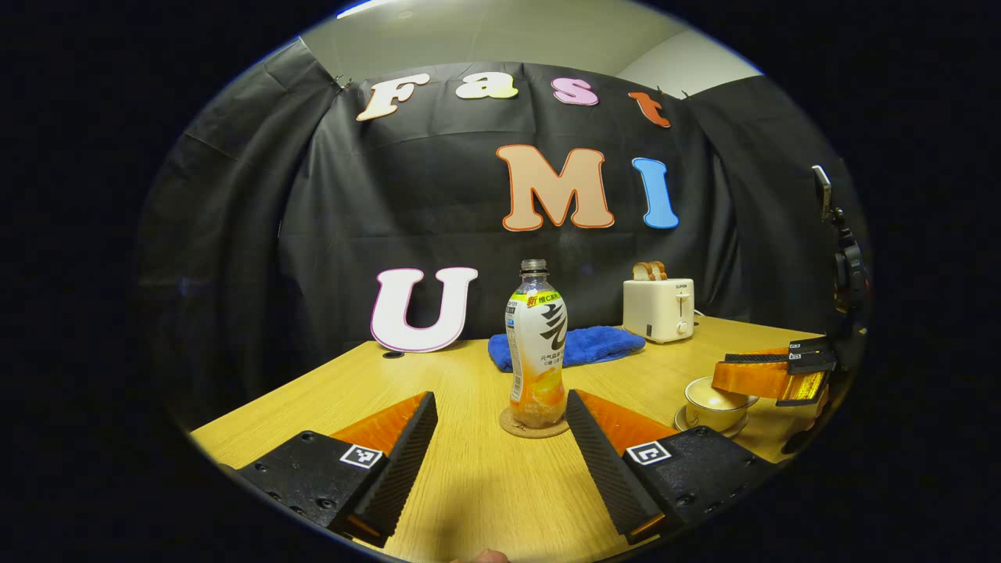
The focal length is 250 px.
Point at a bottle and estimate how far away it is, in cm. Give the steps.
Pixel: (537, 352)
Endpoints: (509, 348), (564, 348)
Size in the image = 564 - 509 = 55 px
True size ≈ 5.4 cm
Distance = focal length * true size / size in the image = 250 * 5.4 / 55 = 24.5 cm
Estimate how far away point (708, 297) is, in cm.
80.2
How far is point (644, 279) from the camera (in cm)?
57.6
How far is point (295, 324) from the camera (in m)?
0.555
